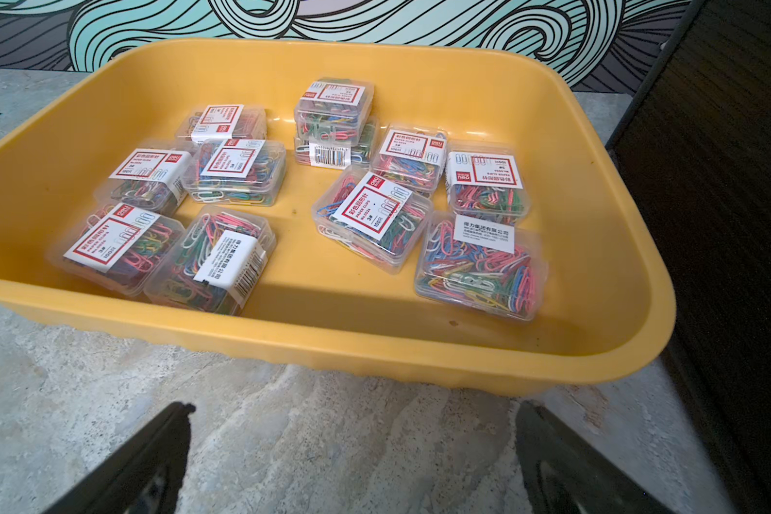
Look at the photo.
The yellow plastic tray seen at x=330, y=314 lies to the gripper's left.
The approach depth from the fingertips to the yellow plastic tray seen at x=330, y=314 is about 10.0 cm.
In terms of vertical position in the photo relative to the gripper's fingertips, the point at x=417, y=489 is further down.
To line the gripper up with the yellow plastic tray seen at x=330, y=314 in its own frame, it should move 1.1 cm left and 4.5 cm down.
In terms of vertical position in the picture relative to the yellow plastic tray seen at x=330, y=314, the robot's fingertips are further down.
